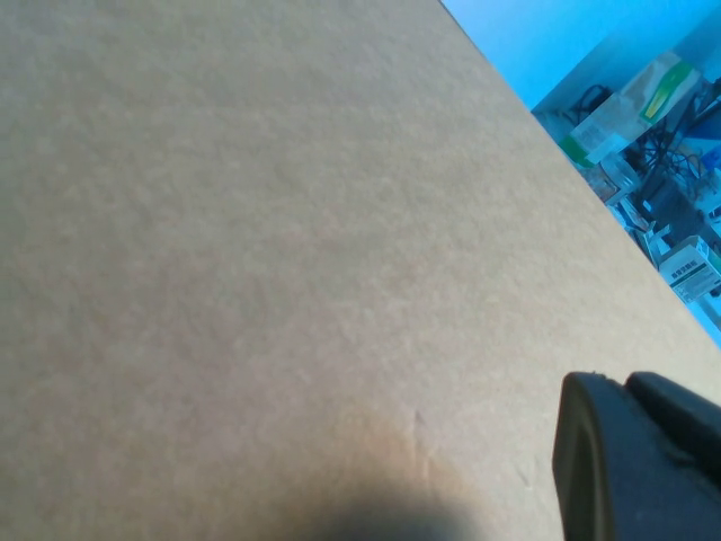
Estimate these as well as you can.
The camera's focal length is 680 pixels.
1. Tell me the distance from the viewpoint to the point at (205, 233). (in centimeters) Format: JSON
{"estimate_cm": 17.7}
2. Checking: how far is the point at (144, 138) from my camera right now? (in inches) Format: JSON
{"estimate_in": 7.3}
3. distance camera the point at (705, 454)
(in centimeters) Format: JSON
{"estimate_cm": 9.0}
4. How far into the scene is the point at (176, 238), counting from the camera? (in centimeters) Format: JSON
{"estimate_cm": 17.0}
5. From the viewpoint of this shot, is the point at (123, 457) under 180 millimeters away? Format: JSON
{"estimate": true}
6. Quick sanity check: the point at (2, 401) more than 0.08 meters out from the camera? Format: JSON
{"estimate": true}
